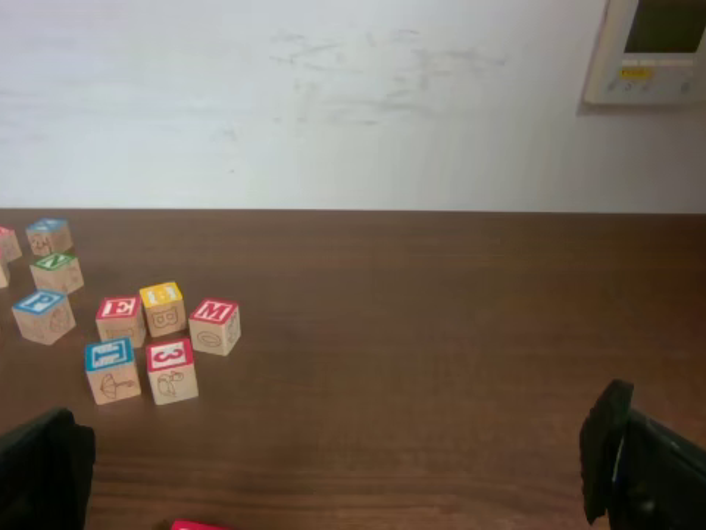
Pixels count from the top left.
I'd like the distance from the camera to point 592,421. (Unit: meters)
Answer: 0.095
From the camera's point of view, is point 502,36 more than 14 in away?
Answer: yes
